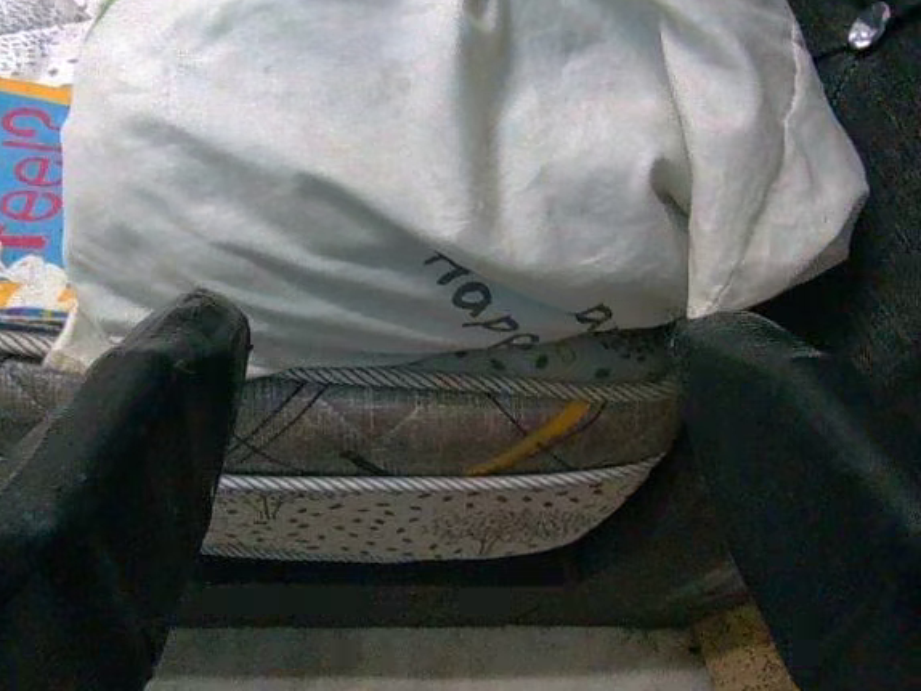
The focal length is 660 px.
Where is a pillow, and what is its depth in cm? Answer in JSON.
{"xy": [440, 130], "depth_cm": 22.9}
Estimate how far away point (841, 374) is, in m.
0.073
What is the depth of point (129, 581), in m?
0.065
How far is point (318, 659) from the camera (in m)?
0.602
